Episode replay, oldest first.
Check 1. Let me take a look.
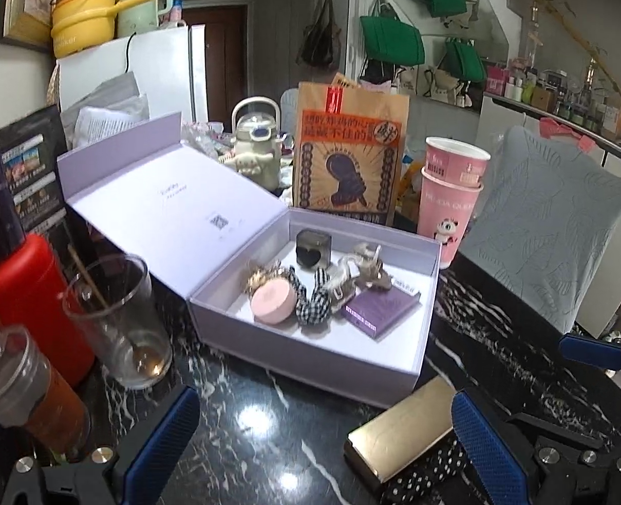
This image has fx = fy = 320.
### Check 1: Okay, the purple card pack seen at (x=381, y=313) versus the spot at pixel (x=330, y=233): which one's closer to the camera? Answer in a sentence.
The purple card pack seen at (x=381, y=313) is closest.

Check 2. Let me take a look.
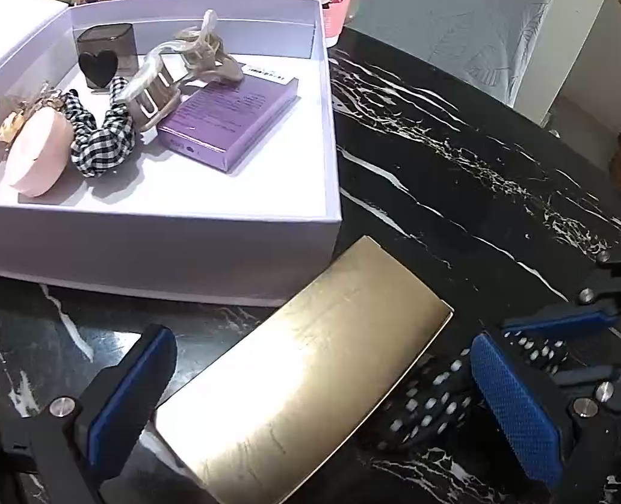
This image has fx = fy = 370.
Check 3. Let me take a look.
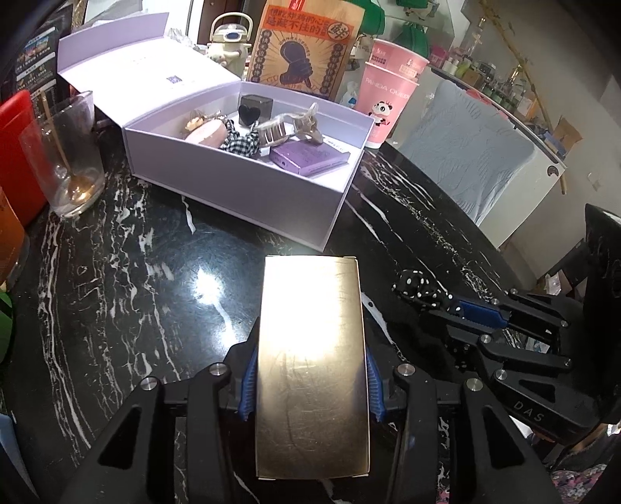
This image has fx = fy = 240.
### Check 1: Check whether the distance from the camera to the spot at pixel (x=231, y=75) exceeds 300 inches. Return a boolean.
False

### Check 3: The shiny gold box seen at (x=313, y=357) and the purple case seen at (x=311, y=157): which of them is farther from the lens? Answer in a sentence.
My answer is the purple case.

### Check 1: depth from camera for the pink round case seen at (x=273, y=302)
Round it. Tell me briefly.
Depth: 13 inches.

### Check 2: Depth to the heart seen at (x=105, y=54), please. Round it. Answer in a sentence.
It's roughly 8 inches from the lens.

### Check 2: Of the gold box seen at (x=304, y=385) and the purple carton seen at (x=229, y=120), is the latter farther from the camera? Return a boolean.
True

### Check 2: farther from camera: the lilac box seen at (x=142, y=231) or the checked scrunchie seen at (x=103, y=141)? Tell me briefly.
The checked scrunchie, I'd say.

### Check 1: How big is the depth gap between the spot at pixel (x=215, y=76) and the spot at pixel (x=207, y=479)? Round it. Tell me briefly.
Close to 122 inches.

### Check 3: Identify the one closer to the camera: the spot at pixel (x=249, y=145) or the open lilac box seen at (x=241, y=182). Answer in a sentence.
The open lilac box seen at (x=241, y=182) is nearer the lens.

